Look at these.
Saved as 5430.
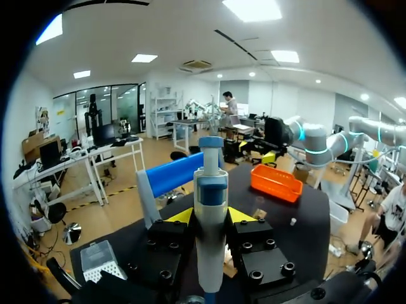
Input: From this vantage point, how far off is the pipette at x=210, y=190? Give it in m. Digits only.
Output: 0.09
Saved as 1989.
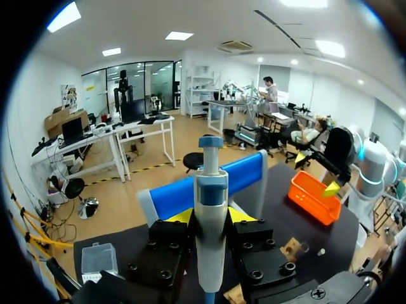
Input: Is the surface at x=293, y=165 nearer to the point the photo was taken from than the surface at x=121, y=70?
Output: Yes
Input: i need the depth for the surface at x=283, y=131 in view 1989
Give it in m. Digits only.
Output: 2.37
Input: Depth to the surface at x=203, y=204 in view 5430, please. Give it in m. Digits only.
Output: 0.09
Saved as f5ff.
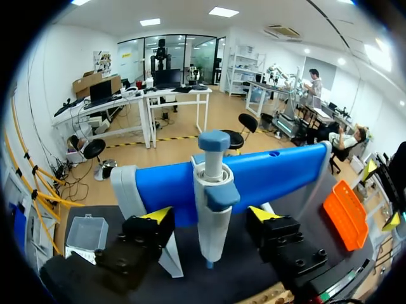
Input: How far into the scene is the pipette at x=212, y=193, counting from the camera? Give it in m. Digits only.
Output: 0.08
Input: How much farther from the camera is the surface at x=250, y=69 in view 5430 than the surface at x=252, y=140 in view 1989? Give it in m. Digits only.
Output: 0.86
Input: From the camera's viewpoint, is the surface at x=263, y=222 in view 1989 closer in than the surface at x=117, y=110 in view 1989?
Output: Yes
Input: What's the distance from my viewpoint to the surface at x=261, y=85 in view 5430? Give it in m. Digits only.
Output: 4.70
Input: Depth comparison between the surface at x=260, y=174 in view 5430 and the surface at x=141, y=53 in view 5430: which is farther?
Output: surface at x=141, y=53 in view 5430
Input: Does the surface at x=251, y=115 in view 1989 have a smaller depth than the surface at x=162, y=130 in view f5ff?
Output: No
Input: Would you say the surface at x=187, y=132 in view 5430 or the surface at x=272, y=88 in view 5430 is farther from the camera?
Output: surface at x=272, y=88 in view 5430
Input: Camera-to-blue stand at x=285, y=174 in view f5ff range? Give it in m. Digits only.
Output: 0.14
